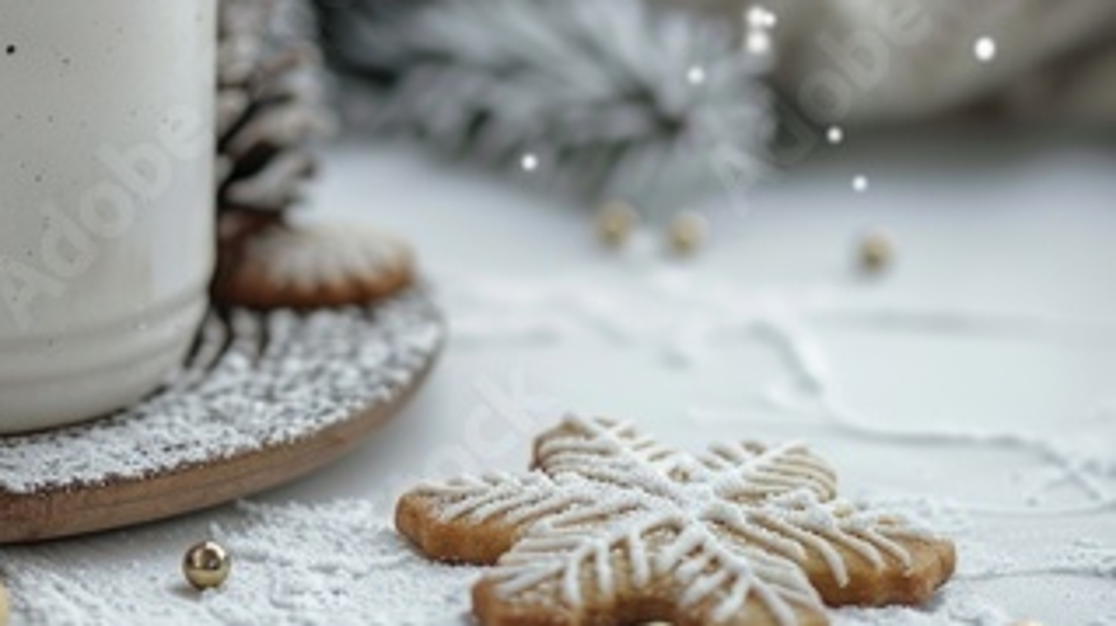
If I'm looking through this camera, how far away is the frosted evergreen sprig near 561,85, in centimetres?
70.7 centimetres
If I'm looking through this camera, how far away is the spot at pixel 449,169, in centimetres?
73.0 centimetres
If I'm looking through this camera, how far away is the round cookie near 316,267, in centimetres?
62.3 centimetres
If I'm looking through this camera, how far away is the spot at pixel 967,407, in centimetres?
61.7 centimetres
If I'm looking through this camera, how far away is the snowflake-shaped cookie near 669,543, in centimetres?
53.6 centimetres
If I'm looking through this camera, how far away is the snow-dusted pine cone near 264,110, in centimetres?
62.8 centimetres
